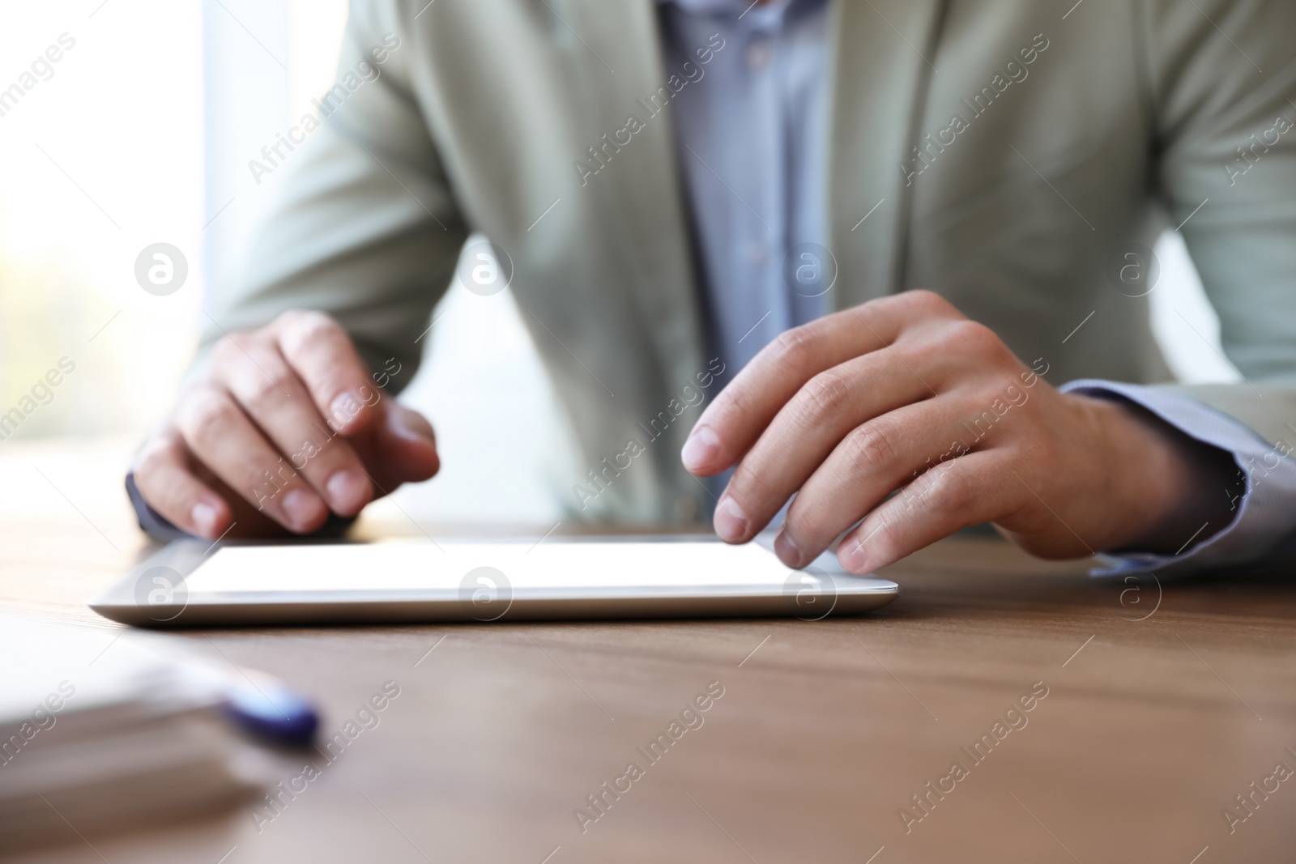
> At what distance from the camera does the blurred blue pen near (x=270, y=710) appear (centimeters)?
27.1
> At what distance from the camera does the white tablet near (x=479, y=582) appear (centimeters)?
37.4
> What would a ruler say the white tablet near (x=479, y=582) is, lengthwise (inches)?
9.5
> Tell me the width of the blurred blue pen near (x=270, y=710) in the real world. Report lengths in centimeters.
1.3
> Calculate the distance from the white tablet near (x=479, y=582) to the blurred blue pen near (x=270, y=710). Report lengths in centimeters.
10.9
